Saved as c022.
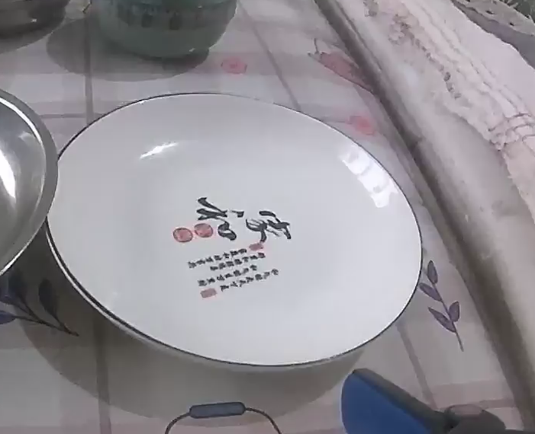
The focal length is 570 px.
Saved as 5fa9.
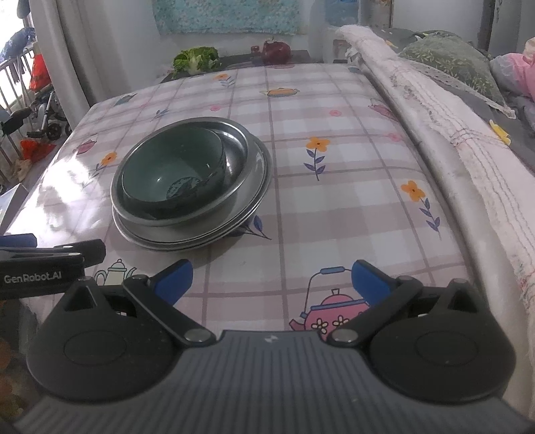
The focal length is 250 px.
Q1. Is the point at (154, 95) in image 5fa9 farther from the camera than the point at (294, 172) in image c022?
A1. yes

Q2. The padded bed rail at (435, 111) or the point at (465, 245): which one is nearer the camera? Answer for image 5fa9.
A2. the point at (465, 245)

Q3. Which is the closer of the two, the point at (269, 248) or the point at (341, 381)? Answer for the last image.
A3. the point at (341, 381)

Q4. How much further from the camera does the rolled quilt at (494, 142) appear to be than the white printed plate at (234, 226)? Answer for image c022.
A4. 5.3 centimeters

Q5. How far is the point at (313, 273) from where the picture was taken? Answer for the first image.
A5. 28.0 centimeters

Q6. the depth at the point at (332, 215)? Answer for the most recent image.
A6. 26.4 centimeters

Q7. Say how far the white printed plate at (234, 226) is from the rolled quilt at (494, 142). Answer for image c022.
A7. 18.0 centimeters

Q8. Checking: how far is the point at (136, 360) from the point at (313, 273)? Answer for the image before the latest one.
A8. 9.7 centimeters

